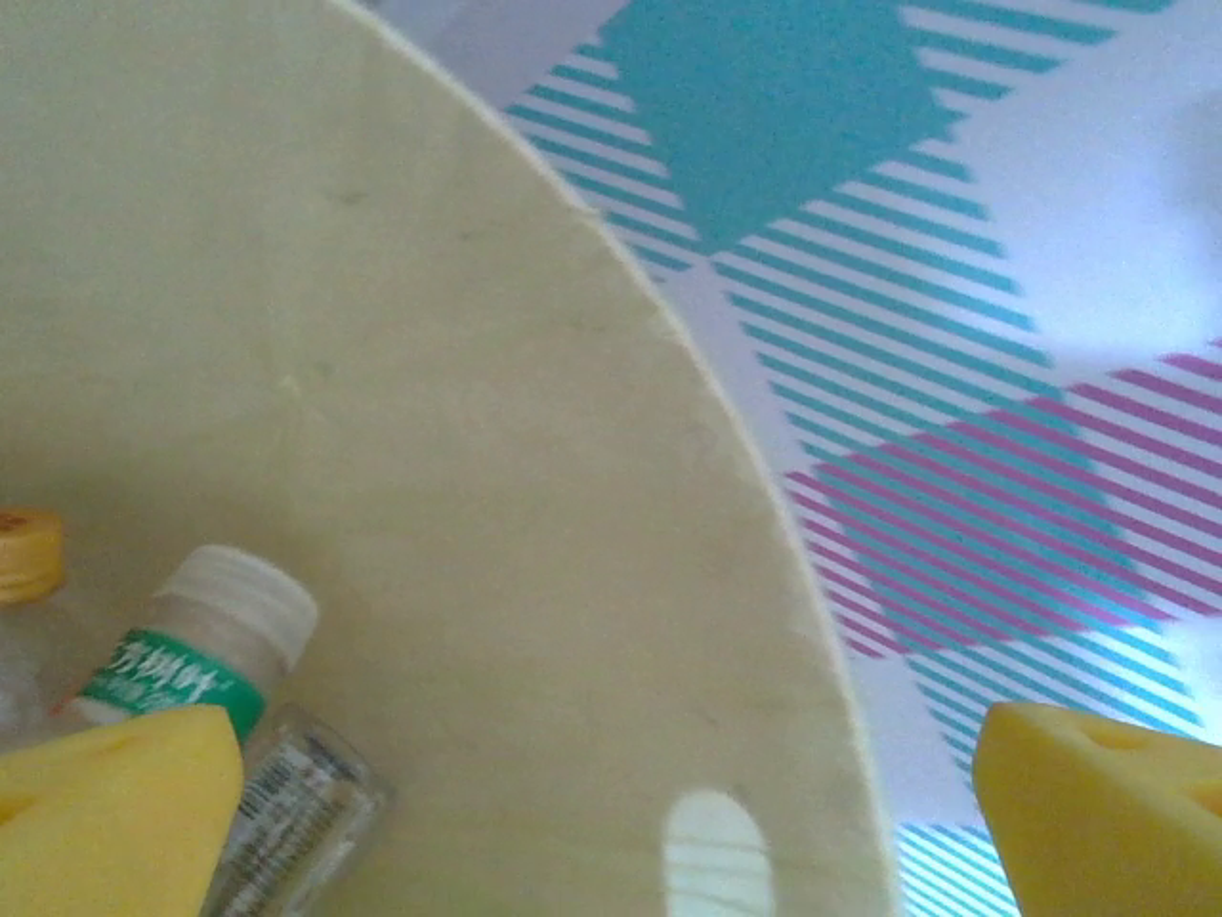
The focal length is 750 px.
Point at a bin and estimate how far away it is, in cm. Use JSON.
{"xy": [319, 329], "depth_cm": 15.7}
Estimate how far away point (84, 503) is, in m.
0.20
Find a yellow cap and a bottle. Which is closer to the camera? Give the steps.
Yellow cap: at (31, 533), depth ≈ 18.8 cm
Bottle: at (44, 610), depth ≈ 20.8 cm
Comparison: 18.8 < 20.8
Closer to the camera: yellow cap
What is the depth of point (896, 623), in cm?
29.5
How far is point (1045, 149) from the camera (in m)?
0.21
